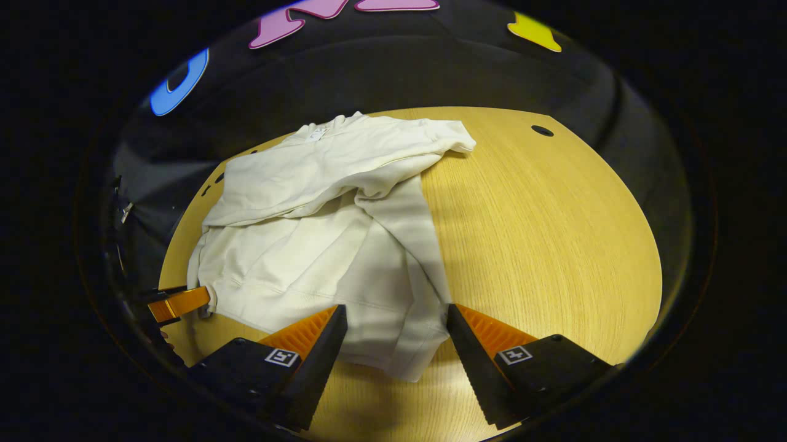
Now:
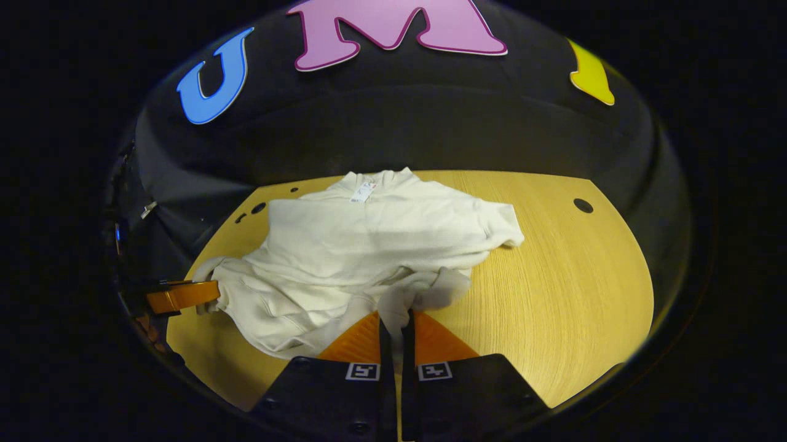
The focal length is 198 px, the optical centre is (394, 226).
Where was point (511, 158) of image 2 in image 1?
[460, 93]
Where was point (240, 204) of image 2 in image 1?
[206, 179]
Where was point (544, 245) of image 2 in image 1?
[501, 156]
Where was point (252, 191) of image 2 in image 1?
[216, 166]
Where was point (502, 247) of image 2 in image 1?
[452, 153]
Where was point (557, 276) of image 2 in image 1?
[523, 181]
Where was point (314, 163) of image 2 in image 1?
[270, 124]
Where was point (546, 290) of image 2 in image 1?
[512, 193]
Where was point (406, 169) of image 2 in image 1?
[357, 113]
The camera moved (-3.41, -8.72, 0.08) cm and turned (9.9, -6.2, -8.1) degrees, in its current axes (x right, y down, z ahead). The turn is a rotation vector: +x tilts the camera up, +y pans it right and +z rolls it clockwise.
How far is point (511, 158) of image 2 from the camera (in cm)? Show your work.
Same point in image 1: (460, 93)
Lens distortion: too large to triangulate
Estimated depth ~ 38.9 cm
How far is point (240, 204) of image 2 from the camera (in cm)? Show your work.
Same point in image 1: (206, 179)
Lens distortion: too large to triangulate
Estimated depth ~ 50.0 cm
